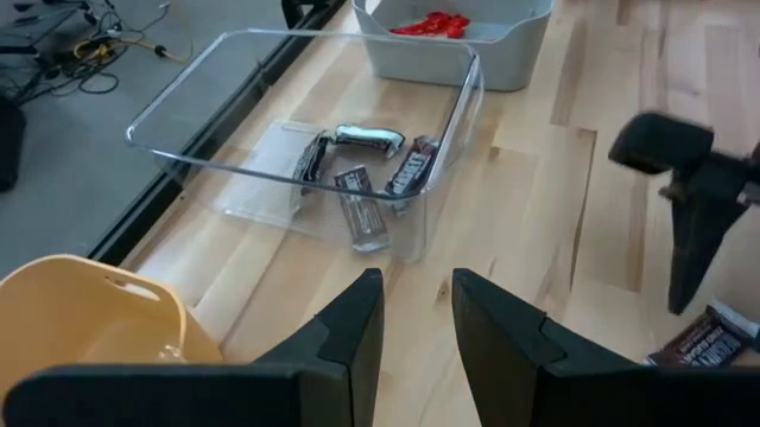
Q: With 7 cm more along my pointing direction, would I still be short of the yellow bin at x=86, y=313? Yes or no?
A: Yes.
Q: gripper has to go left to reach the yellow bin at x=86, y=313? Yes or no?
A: Yes.
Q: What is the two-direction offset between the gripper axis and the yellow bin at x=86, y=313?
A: Left by 22.9 cm, then down by 10.7 cm.
